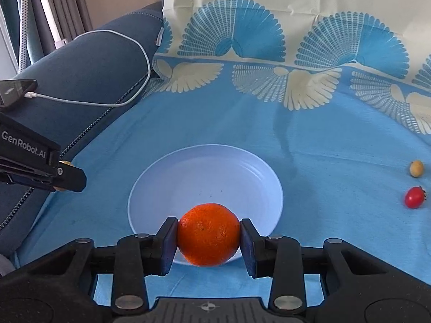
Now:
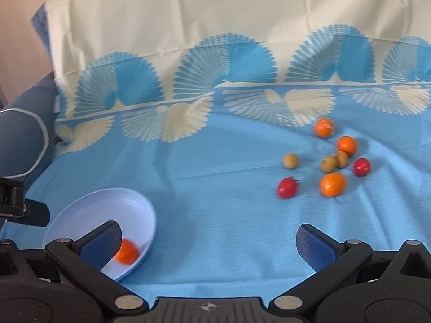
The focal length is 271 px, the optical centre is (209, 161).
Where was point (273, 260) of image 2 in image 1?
hidden
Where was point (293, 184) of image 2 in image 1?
[421, 195]
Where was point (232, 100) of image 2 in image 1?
[359, 84]
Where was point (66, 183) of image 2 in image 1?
[162, 125]
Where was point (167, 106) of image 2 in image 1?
[287, 70]
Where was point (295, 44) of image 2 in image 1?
[429, 48]
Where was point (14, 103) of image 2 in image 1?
[109, 26]
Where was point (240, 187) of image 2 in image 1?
[366, 181]
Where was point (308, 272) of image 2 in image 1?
hidden
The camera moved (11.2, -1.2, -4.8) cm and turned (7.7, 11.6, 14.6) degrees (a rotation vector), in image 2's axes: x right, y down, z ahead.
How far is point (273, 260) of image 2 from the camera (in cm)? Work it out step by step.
Same point in image 1: hidden, so can't triangulate
Depth ≈ 30.9 cm
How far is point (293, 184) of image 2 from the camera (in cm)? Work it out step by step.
Same point in image 1: (421, 195)
Lens distortion: too large to triangulate
Depth ≈ 37.7 cm
